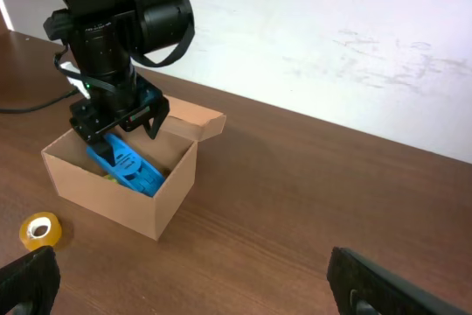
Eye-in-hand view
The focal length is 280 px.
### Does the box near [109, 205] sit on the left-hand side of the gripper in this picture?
yes

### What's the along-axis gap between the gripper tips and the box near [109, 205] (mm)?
Roughly 282 millimeters ahead of the tips.

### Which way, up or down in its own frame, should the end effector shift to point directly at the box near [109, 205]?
Go down.

